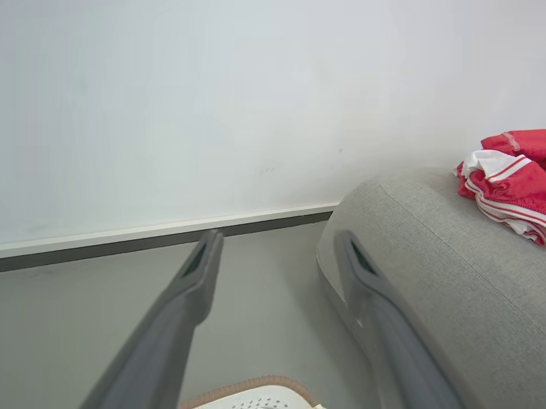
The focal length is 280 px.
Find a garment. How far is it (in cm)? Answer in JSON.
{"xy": [524, 180], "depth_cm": 37.2}
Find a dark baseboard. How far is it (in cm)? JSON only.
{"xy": [92, 253], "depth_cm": 61.7}
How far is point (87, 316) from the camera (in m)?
0.52
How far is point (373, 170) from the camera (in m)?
0.86
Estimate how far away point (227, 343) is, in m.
0.55
